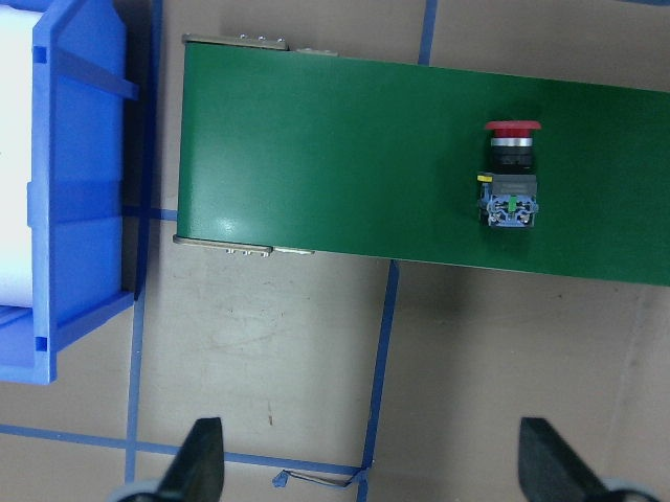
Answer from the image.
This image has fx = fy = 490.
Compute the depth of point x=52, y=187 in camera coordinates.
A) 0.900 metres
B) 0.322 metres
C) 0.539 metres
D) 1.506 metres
B
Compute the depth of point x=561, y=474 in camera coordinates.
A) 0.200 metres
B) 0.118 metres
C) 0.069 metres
B
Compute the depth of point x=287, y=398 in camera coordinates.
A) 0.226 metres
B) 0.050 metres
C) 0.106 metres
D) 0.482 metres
D
